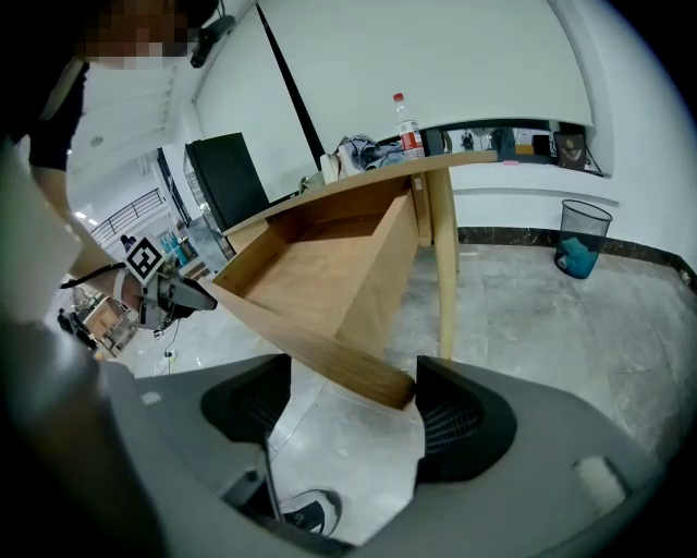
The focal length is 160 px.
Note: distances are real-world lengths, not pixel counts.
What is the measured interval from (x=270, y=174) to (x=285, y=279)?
1.565m

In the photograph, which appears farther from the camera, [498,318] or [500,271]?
[500,271]

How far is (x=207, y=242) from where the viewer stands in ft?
5.648

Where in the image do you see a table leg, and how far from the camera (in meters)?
[444,262], 0.262 meters

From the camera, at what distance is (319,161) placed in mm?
1096

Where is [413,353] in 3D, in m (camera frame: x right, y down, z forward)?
(0.169, 0.215, 0.412)

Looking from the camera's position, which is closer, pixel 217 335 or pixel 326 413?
pixel 326 413

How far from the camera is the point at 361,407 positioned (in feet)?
1.104

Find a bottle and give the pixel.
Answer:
(407,119)

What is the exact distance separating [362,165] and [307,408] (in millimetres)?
1020

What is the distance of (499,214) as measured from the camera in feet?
1.902

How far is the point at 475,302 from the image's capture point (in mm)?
468

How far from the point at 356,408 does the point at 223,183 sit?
4.120 ft

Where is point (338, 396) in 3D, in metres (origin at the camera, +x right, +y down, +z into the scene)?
(-0.036, 0.317, 0.374)

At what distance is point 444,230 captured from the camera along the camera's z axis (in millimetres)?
239

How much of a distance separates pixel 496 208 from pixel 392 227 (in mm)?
798

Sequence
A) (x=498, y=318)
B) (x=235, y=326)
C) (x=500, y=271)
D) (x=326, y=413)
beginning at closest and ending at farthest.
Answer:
(x=326, y=413), (x=498, y=318), (x=500, y=271), (x=235, y=326)

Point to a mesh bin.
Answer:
(579,240)

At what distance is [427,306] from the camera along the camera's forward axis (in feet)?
1.720

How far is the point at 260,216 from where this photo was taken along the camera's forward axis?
1.122ft
